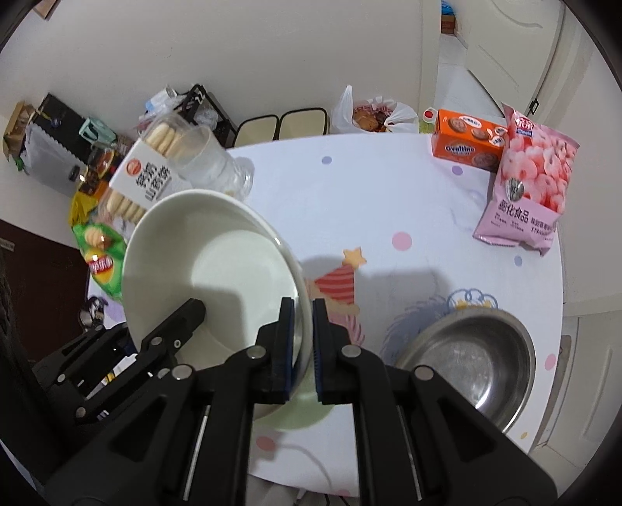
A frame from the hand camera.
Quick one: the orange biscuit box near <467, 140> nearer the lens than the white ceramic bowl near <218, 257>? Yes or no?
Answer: no
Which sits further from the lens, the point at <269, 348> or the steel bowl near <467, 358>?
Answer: The steel bowl near <467, 358>.
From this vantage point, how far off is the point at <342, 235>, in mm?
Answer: The depth is 297 mm.
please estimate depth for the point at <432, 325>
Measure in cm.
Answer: Approximately 19.0 cm.
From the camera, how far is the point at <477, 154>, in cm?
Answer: Roughly 23.7 cm.
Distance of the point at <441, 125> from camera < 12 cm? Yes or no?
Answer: no
